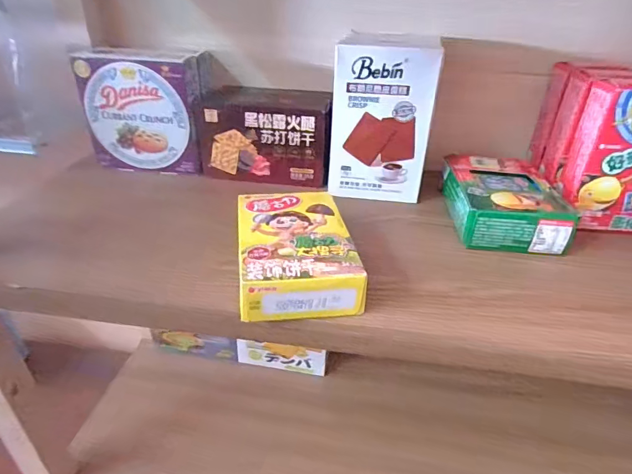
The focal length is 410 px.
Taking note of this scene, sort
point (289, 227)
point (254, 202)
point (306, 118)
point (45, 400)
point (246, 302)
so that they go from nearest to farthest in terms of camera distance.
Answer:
point (246, 302)
point (289, 227)
point (254, 202)
point (306, 118)
point (45, 400)

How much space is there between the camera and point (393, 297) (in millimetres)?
316

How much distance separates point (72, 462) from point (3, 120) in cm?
45.0

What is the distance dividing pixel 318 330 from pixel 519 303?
0.520ft

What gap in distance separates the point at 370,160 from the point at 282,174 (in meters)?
0.104

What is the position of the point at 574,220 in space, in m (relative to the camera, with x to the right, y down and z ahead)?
(0.218, -0.014, 0.351)

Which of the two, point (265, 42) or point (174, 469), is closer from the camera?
point (265, 42)

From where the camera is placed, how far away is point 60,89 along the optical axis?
471mm

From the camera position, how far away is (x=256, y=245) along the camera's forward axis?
306mm

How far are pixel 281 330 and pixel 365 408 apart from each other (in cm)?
48.3

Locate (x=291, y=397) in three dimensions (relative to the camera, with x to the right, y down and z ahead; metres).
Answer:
(-0.044, 0.289, 0.747)

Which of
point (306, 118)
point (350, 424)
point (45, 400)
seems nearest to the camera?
point (306, 118)

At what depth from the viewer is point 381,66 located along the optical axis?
38.4 cm

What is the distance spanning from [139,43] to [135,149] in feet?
0.429

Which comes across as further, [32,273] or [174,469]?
[174,469]

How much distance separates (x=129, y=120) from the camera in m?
0.464

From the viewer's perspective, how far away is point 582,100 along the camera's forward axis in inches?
15.45

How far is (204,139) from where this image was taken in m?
0.465

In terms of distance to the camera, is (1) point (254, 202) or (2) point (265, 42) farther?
(2) point (265, 42)

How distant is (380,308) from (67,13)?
473mm

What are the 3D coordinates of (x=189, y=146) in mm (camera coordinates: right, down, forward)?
(-146, -104, 477)

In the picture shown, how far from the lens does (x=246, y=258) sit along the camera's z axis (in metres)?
0.292

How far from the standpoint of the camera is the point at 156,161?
48.8 centimetres
